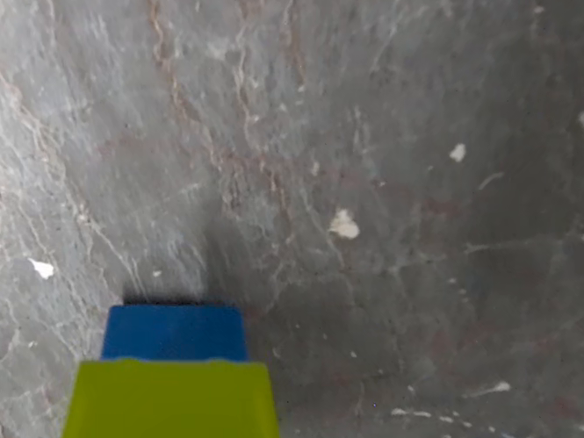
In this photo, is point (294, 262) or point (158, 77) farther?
point (294, 262)

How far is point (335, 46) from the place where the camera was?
122mm

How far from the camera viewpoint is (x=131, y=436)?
77 mm

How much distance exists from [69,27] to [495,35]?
0.08 meters

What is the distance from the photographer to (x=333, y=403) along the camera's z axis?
163 mm

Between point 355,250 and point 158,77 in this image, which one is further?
point 355,250

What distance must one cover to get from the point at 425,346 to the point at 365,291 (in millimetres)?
23

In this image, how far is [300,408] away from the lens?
16.3 centimetres

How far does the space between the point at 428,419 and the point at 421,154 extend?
74 millimetres

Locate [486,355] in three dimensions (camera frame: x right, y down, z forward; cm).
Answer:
(4.8, 3.3, 16.2)

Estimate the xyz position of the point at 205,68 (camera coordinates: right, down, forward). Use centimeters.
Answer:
(-1.8, -2.8, 12.0)

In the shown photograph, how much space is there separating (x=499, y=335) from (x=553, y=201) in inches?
1.38

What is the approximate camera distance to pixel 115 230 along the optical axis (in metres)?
0.13

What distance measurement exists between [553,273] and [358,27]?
0.244ft

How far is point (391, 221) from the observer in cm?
14.1

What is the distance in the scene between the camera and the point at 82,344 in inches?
5.69

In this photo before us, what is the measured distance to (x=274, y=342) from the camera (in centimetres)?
15.2

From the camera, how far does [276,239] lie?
0.14 meters

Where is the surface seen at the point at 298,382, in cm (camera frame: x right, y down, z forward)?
(0.0, 4.1, 15.9)

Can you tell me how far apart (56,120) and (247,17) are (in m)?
0.04
